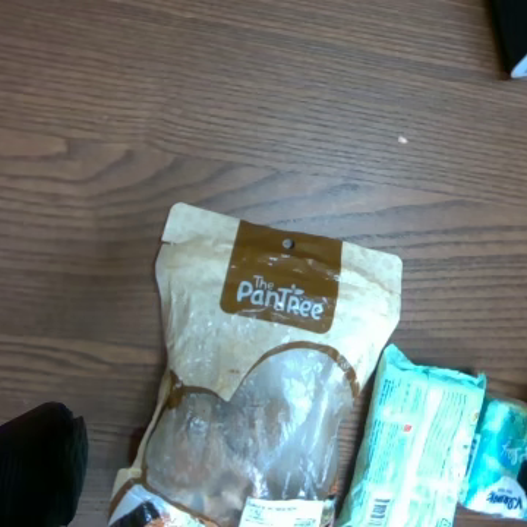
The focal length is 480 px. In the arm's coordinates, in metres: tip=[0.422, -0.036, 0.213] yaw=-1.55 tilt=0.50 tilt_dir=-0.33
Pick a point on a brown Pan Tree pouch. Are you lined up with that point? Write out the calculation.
Brown Pan Tree pouch: at (283, 299)
Going straight down, the gripper lands at: (247, 325)
Error right in the picture: about 0.021 m
Error up in the picture: about 0.016 m
Picture right, in the arm's axes = (cos(yaw), sin(yaw)) = (cos(-1.55), sin(-1.55)) = (0.021, -1.000)
Picture up, in the arm's axes = (-sin(yaw), cos(yaw)) = (1.000, 0.021)
Move = error right * picture right + error up * picture up = 0.021 * (0.021, -1.000) + 0.016 * (1.000, 0.021) = (0.016, -0.021) m
Target = tip + move = (0.422, -0.036) + (0.016, -0.021) = (0.438, -0.057) m
Distance to move = sqrt(0.016^2 + (-0.021)^2) = 0.026 m
Lined up (within 0.02 m)? 0.026 >= 0.02, so no
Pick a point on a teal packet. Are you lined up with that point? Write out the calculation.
Teal packet: at (426, 404)
Going straight down, the gripper lands at: (247, 325)
Error right in the picture: about 0.115 m
Error up in the picture: about -0.052 m
Picture right, in the arm's axes = (cos(yaw), sin(yaw)) = (cos(-1.55), sin(-1.55)) = (0.021, -1.000)
Picture up, in the arm's axes = (-sin(yaw), cos(yaw)) = (1.000, 0.021)
Move = error right * picture right + error up * picture up = 0.115 * (0.021, -1.000) + (-0.052) * (1.000, 0.021) = (-0.050, -0.116) m
Target = tip + move = (0.422, -0.036) + (-0.050, -0.116) = (0.372, -0.152) m
Distance to move = sqrt((-0.050)^2 + (-0.116)^2) = 0.126 m
Lined up (within 0.02 m)? 0.126 >= 0.02, so no
